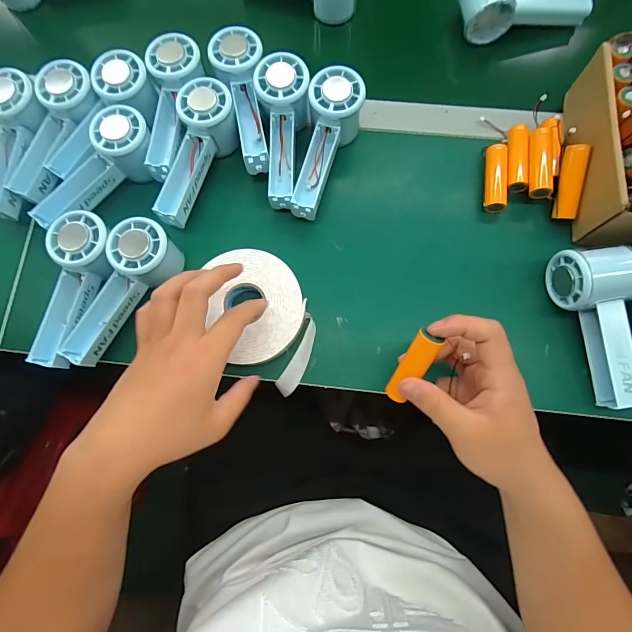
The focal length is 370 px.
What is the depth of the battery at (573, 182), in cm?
37.6
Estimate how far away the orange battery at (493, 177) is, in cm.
40.1
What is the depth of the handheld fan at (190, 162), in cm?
39.8
